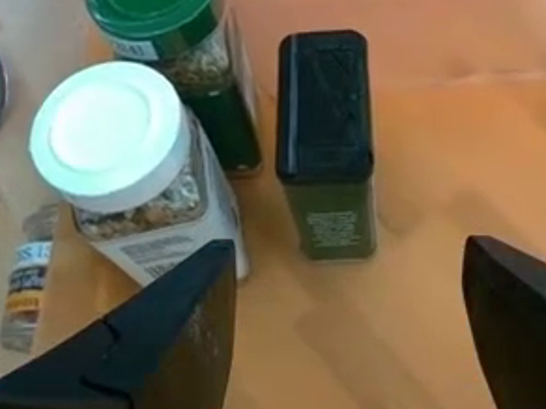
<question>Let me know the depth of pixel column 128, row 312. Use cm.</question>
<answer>It's roughly 7.9 centimeters from the lens.</answer>
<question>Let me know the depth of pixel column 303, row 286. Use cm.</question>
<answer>It's roughly 25.9 centimeters from the lens.</answer>
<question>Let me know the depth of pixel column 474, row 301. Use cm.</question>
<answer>It's roughly 10.1 centimeters from the lens.</answer>
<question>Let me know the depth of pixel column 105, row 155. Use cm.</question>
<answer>It's roughly 17.1 centimeters from the lens.</answer>
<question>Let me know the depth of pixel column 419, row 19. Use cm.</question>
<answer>It's roughly 25.7 centimeters from the lens.</answer>
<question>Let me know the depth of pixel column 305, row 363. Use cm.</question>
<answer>It's roughly 24.6 centimeters from the lens.</answer>
